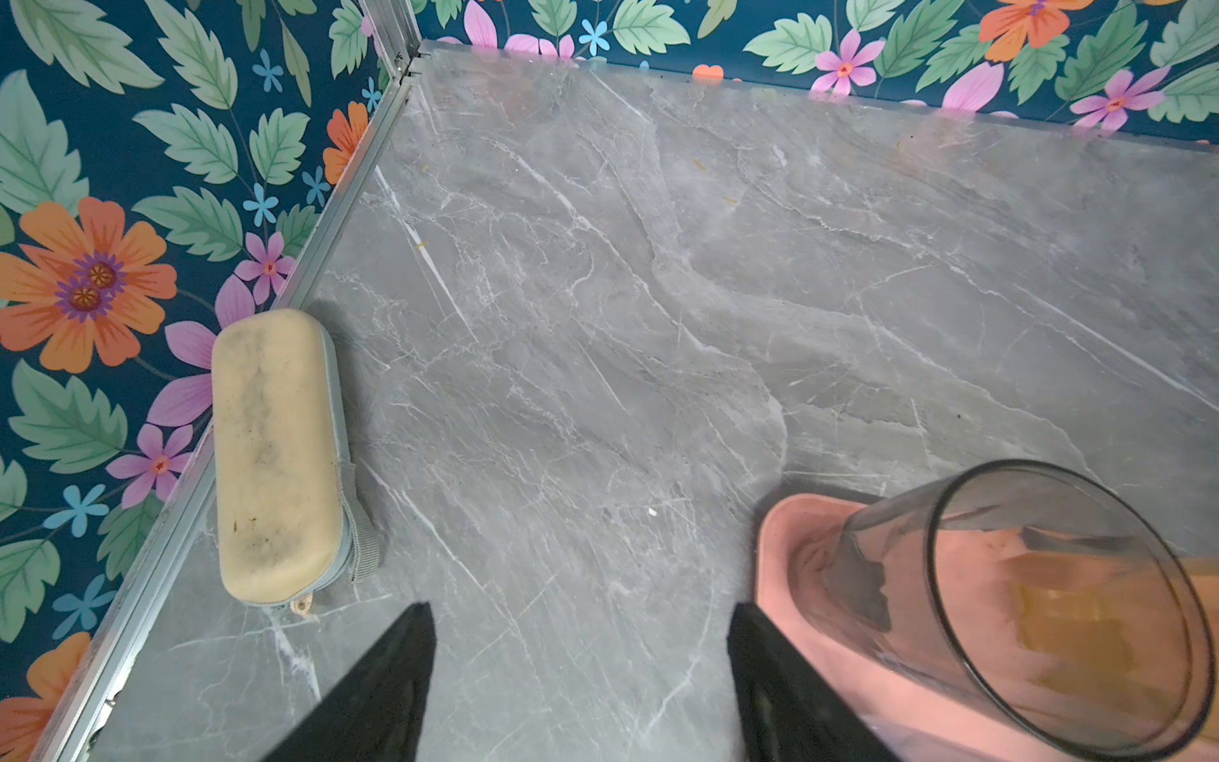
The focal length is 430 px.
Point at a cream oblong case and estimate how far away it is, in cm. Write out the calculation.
Position in the image: (294, 528)
Edge pixels: (245, 319), (307, 595)
Apparent size = √((307 − 245)² + (595 − 319)²) = 283 px
Real size ≈ 17.4 cm
Distance from the camera = focal length × real size ÷ apparent size = 430 × 17.4 ÷ 283 = 26.4 cm
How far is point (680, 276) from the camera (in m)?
0.353
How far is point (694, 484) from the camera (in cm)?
29.3
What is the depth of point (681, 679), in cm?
25.3
